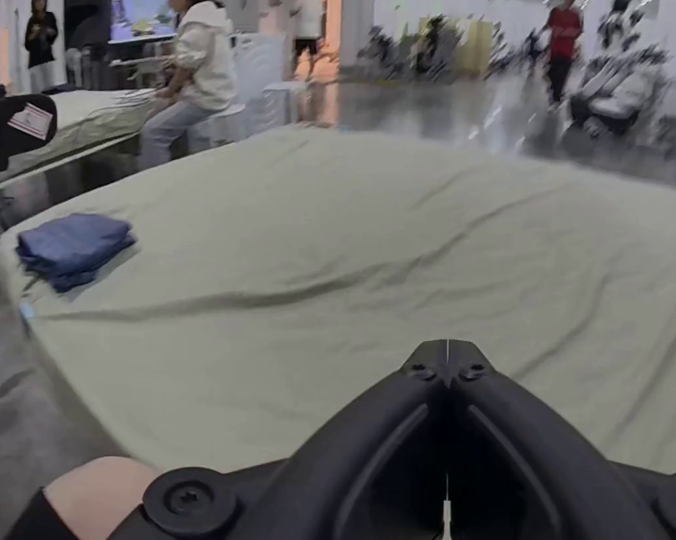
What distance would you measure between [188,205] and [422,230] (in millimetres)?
511

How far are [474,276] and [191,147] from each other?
1.82m

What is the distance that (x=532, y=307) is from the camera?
0.46 meters

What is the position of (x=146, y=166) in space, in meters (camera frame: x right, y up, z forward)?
(-0.972, 0.444, 1.701)

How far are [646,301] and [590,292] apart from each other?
0.301ft

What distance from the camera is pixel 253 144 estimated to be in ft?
3.93

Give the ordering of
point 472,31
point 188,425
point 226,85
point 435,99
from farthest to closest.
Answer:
point 472,31 → point 435,99 → point 226,85 → point 188,425

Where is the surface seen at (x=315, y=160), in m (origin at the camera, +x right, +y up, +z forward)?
(-0.068, 0.299, 1.019)

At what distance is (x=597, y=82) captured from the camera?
2857mm

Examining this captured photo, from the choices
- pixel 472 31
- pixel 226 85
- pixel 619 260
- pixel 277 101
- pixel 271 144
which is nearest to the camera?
pixel 619 260

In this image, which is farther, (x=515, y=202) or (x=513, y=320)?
(x=515, y=202)

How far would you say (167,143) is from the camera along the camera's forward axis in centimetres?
171.2

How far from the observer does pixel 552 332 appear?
415 mm

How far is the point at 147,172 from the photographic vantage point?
100.7 centimetres

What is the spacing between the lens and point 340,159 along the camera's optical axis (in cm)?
101.5

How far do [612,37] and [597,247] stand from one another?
3.62 m

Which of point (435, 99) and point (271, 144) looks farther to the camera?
point (435, 99)

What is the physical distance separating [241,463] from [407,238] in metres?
0.45

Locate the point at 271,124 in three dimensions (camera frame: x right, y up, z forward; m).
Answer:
(-0.597, 1.162, 2.951)

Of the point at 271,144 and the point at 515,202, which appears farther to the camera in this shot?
the point at 271,144

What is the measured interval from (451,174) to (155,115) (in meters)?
1.50

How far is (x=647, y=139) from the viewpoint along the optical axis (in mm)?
2605

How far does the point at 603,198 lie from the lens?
0.73 meters
